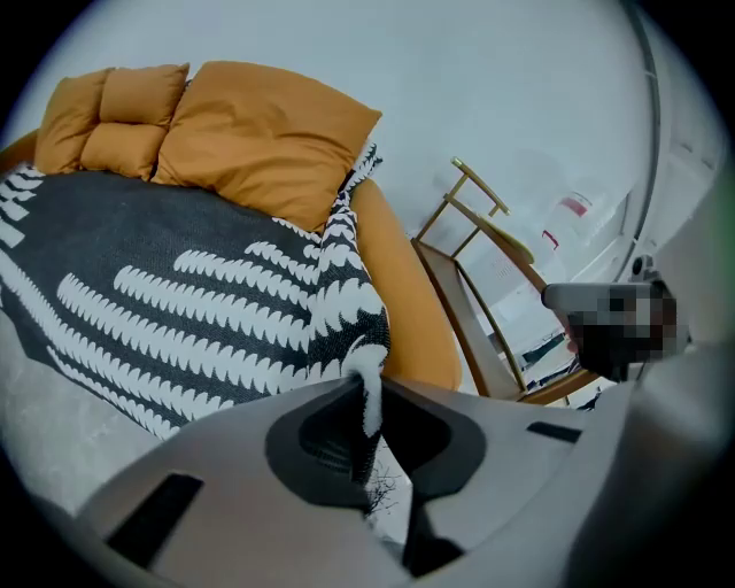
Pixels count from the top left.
Estimate, in the real 3D scene, the distance from pixel (215, 201) to pixel (270, 334). (Unit: centimeters) -> ~34.7 cm
Let me know the depth of pixel (208, 257). (Unit: centimeters) -> I'd estimate 21.9 cm.
Farther one, pixel (270, 334) or pixel (278, 161)? -> Pixel (278, 161) is further.
